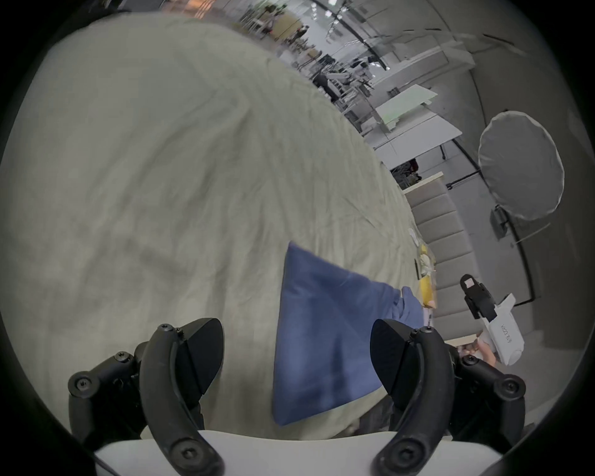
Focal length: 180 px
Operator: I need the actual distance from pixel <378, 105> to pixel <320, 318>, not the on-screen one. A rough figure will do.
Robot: Roughly 612 cm.
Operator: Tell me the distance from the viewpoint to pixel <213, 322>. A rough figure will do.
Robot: Roughly 9 cm.
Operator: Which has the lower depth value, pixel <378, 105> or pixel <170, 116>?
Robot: Pixel <170, 116>.
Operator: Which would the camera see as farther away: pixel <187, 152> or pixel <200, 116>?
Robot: Pixel <200, 116>.
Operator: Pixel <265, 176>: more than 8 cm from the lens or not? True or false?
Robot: True.
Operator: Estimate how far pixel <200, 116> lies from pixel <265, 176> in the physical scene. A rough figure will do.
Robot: Roughly 10 cm.
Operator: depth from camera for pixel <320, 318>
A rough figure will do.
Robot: Roughly 17 cm.
